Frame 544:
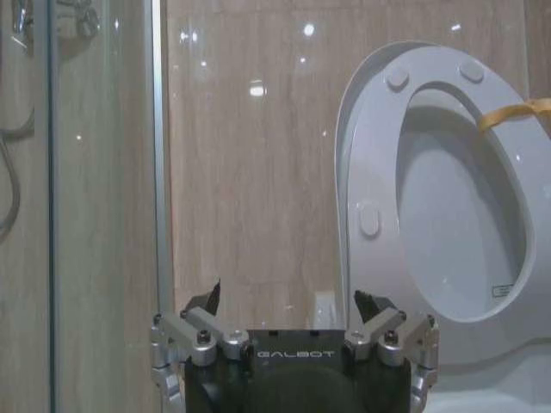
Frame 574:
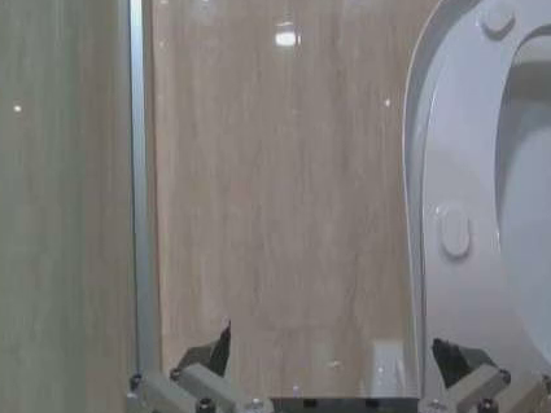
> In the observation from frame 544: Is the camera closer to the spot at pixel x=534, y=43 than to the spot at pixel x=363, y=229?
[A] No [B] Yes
[A]
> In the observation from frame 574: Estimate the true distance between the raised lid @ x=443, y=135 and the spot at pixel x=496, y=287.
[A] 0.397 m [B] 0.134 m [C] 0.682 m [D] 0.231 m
[B]
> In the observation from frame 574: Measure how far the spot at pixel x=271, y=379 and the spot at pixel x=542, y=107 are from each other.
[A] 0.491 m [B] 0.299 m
[A]
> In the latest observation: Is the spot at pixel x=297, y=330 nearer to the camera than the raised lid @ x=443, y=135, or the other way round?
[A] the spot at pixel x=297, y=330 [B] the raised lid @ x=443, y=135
[B]
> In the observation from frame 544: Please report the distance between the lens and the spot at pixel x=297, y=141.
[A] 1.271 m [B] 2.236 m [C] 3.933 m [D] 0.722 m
[D]
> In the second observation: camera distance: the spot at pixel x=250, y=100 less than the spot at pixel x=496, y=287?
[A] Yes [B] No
[B]
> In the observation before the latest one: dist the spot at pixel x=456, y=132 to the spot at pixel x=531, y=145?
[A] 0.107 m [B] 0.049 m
[A]
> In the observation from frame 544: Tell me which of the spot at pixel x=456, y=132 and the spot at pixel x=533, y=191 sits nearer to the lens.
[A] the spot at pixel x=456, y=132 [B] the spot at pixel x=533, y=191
[B]
